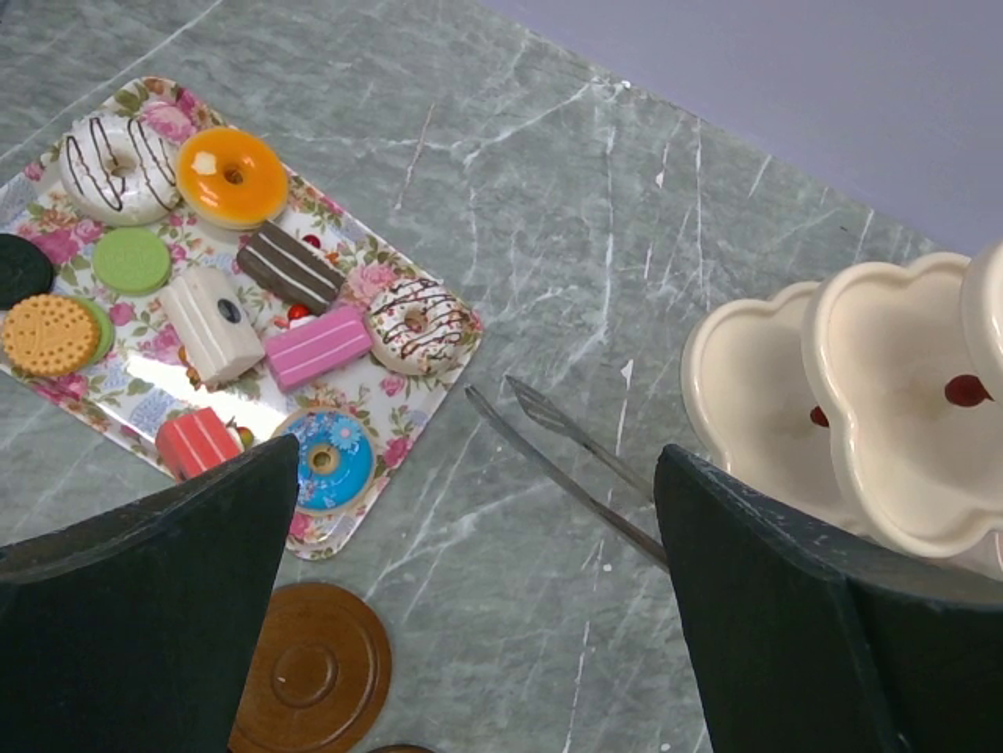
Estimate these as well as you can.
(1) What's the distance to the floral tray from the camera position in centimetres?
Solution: 38.4 centimeters
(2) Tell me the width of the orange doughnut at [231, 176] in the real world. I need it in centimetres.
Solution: 6.8 centimeters
